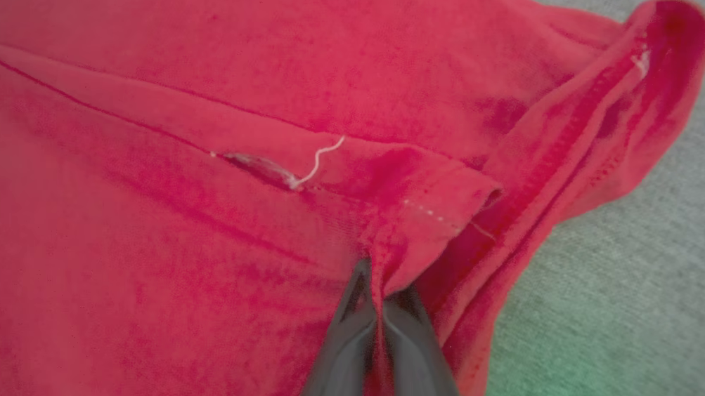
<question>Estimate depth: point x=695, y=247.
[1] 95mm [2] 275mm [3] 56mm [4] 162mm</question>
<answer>1</answer>
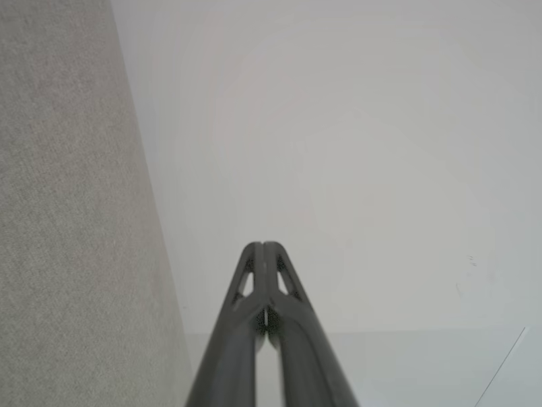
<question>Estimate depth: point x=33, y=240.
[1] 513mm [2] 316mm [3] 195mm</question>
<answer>3</answer>
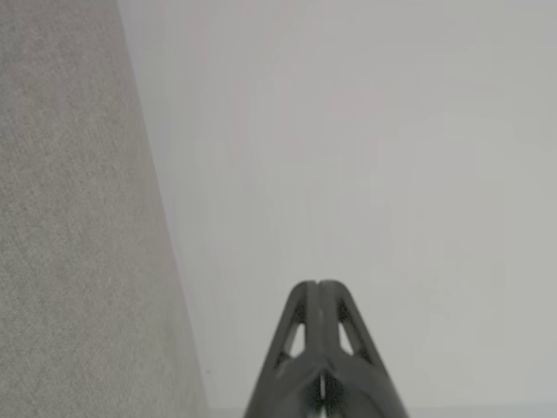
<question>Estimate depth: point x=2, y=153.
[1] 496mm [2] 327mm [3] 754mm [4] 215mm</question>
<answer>4</answer>
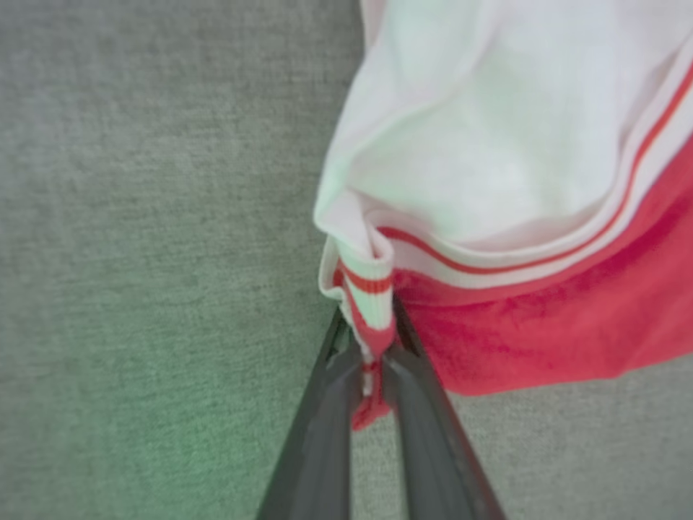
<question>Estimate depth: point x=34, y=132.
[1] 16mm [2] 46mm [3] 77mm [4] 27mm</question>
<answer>3</answer>
